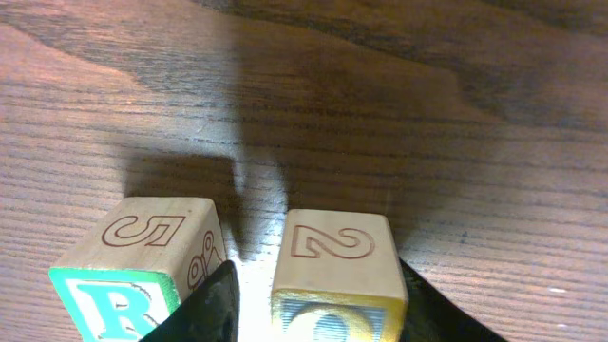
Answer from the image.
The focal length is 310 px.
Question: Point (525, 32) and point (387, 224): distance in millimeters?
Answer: About 55 mm, straight-line.

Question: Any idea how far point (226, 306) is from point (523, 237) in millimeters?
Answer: roughly 87 mm

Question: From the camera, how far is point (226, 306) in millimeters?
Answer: 81 mm or so.

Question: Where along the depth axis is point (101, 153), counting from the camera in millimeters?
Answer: Point (101, 153) sits about 89 mm away.

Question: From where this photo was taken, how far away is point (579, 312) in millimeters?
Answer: About 100 mm from the camera.

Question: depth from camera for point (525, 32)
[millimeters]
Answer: Its depth is about 66 mm.

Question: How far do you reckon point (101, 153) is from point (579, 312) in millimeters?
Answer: About 158 mm, straight-line.

